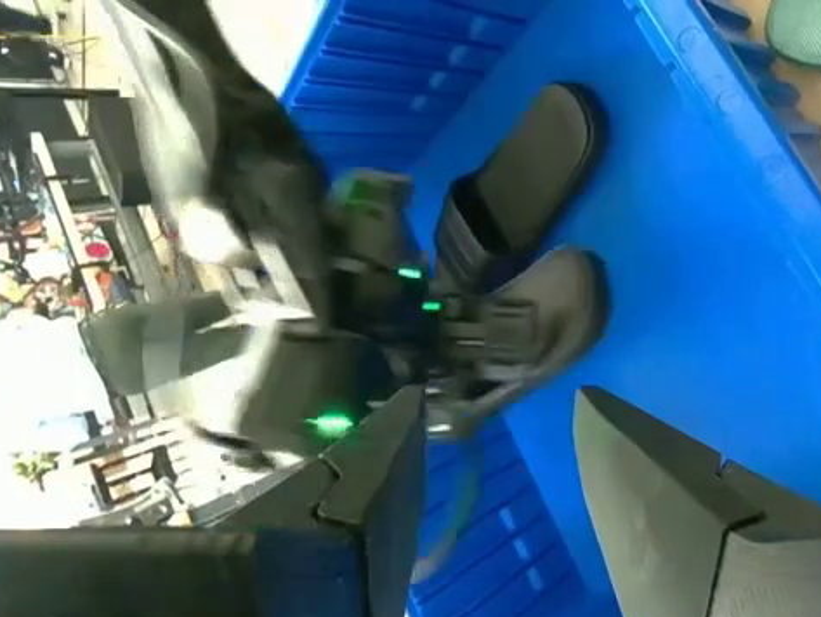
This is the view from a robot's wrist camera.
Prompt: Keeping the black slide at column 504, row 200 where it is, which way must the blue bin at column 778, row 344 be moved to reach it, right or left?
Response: left

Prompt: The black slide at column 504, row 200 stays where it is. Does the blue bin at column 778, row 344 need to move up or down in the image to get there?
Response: up

